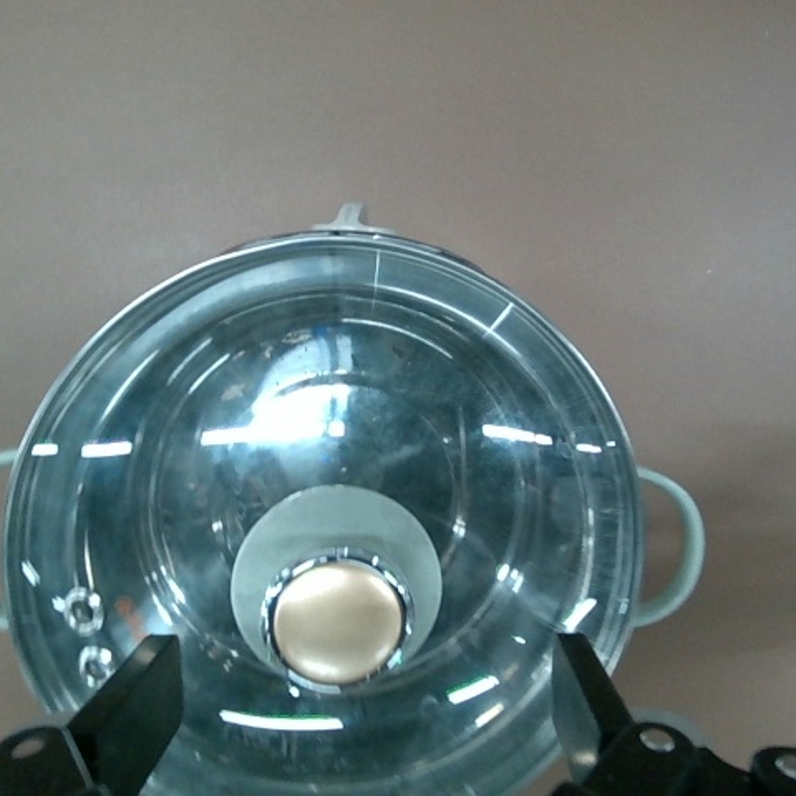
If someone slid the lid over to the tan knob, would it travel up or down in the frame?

down

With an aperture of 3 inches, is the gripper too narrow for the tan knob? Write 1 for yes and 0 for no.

0

